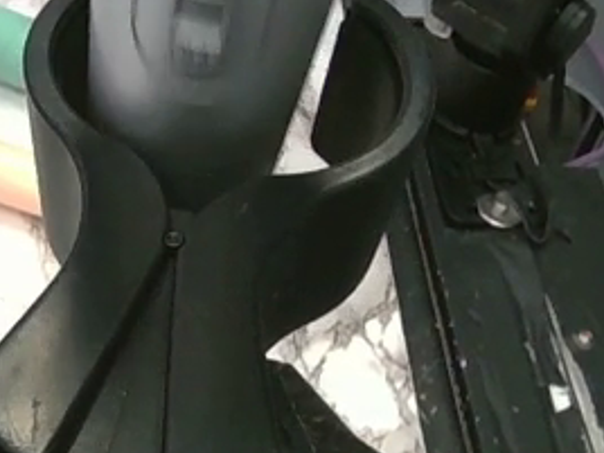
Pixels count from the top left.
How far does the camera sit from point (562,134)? The depth of point (562,134) is 64.1 cm.
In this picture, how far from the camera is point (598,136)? The camera is separated from point (598,136) by 64.8 cm.
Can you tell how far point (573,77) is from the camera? Point (573,77) is at a depth of 68.7 cm.
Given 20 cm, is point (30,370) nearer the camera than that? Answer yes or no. Yes.
